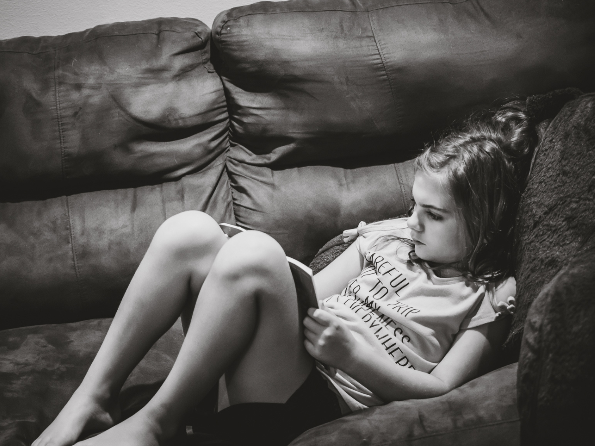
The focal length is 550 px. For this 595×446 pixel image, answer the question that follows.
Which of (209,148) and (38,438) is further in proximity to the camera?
(209,148)

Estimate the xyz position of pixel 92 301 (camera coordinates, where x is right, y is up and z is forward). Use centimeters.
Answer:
(-54, -21, 146)

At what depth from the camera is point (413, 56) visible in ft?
4.55

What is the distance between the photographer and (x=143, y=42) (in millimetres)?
1469

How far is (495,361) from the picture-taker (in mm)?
1054

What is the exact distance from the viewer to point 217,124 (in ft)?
4.95

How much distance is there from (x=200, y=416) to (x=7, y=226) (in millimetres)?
796

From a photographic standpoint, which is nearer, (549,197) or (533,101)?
(549,197)

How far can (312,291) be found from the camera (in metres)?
0.96

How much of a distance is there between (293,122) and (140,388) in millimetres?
737

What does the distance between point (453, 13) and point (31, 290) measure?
1304 millimetres

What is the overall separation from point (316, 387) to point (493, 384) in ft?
1.04

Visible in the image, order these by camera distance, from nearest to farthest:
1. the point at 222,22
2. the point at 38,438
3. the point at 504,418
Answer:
the point at 504,418 → the point at 38,438 → the point at 222,22

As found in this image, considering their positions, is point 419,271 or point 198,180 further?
point 198,180

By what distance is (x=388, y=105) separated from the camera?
1.41 m

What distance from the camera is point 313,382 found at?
3.36 ft

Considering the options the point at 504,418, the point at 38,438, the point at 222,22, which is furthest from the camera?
the point at 222,22

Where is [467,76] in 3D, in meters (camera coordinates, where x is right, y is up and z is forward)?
(0.43, 0.37, 1.38)

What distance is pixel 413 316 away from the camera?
105 centimetres

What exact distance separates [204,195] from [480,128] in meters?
0.73

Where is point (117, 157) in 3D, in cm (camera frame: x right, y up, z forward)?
(-47, 17, 146)

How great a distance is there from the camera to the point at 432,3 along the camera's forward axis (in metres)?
1.43

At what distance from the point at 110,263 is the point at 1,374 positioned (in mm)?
354
